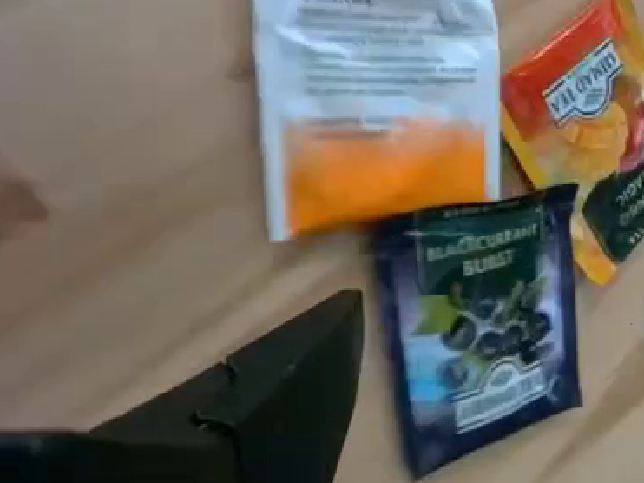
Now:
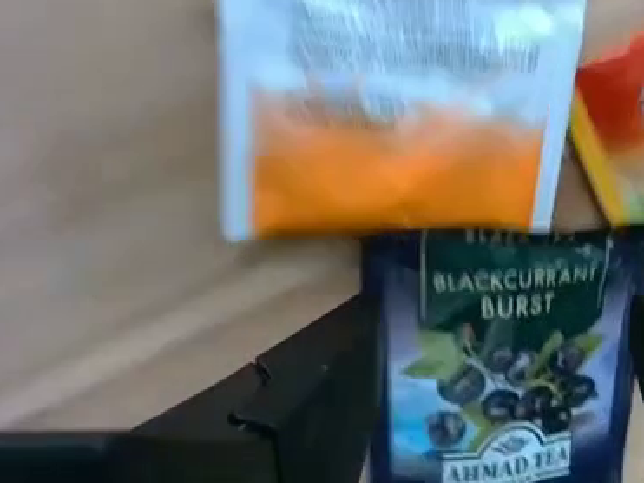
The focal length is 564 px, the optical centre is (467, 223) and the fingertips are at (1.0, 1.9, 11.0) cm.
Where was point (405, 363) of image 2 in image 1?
[414, 326]
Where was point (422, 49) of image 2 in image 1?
[397, 78]
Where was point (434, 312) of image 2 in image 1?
[430, 278]
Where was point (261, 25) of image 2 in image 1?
[285, 73]
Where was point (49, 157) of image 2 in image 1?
[124, 194]
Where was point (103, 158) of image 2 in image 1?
[168, 191]
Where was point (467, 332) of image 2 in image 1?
[458, 289]
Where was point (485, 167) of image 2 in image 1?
[448, 160]
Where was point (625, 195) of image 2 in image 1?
[544, 168]
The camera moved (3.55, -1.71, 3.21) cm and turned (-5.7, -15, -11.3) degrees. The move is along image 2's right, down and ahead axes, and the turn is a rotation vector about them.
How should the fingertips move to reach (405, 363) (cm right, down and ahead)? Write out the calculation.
In image 1: (414, 326)
Lens distortion: small
Without the rotation = (414, 326) rotated by (5.7, 15, 11.3) degrees = (548, 272)
Disparity in x = 548 - 405 = 143 px
Pixels from centre = 548 - 467 = 81 px
Depth = (focal length * move right - pixels from centre * move ahead) / disparity = (564 * 3.55 - 81 * 3.21) / 143 = (2002.2 - 260.01) / 143 = 1742.19 / 143 = 12.2 cm
Right of the camera = (x - centre x) * depth / focal length = (405 - 467) * 12.2 / 564 = -1.3 cm
Down from the camera = (y - centre y) * depth / focal length = (363 - 223) * 12.2 / 564 = 3.0 cm
Offset = (right, down, depth) - fingertips = (-1.3, 3.0, 12.2) - (1.0, 1.9, 11.0) = (-2.3, 1.1, 1.2) cm
Between the fingers? maybe
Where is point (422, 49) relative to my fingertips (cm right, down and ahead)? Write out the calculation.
In image 1: (397, 78)
Lens distortion: small
Without the rotation = (397, 78) rotated by (5.7, 15, 11.3) degrees = (582, 18)
Disparity in x = 582 - 422 = 160 px
Pixels from centre = 582 - 467 = 115 px
Depth = (focal length * move right - pixels from centre * move ahead) / disparity = (564 * 3.55 - 115 * 3.21) / 160 = (2002.2 - 369.15) / 160 = 1633.05 / 160 = 10.2 cm
Right of the camera = (x - centre x) * depth / focal length = (422 - 467) * 10.2 / 564 = -0.8 cm
Down from the camera = (y - centre y) * depth / focal length = (49 - 223) * 10.2 / 564 = -3.1 cm
Offset = (right, down, depth) - fingertips = (-0.8, -3.1, 10.2) - (1.0, 1.9, 11.0) = (-1.8, -5.0, -0.8) cm
Between the fingers? no
